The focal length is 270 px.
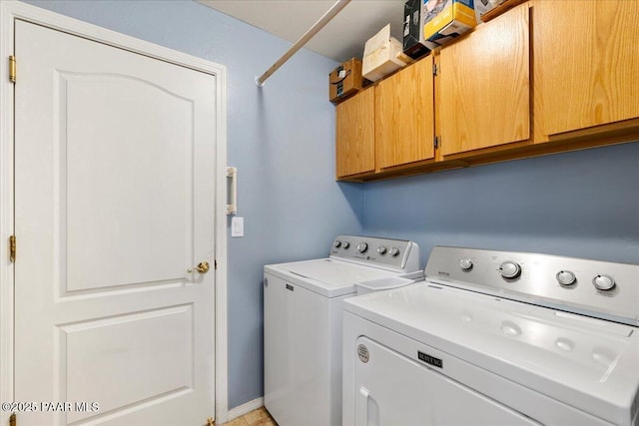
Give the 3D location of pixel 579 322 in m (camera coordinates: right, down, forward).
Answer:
(0.84, 0.35, 0.89)

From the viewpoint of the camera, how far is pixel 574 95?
1.02m

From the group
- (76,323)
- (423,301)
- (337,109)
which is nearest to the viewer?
(423,301)

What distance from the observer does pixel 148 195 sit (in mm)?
1488

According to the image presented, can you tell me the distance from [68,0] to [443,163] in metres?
2.08

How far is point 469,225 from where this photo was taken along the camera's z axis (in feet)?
5.43

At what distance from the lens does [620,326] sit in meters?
0.85

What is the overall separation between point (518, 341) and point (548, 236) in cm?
87

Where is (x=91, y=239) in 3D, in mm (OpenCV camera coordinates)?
(-1123, 133, 1353)

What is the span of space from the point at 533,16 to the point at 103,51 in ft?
6.46

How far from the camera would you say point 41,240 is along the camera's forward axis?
1251mm

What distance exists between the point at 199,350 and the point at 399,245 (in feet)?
4.39

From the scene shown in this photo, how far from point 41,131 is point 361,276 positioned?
1.67m

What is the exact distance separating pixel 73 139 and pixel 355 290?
153cm

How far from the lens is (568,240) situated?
4.22 ft

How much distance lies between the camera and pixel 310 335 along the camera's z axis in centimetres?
134

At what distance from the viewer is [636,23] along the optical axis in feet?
2.91

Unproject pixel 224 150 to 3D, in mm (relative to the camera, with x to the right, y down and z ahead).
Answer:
(-595, -392, 1715)

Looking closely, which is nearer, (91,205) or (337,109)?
(91,205)

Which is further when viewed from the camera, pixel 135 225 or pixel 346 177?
pixel 346 177

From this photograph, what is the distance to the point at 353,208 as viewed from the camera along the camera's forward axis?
2.35 metres

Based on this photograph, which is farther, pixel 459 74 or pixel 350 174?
pixel 350 174

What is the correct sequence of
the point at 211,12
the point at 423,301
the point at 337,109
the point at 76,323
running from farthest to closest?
the point at 337,109
the point at 211,12
the point at 76,323
the point at 423,301
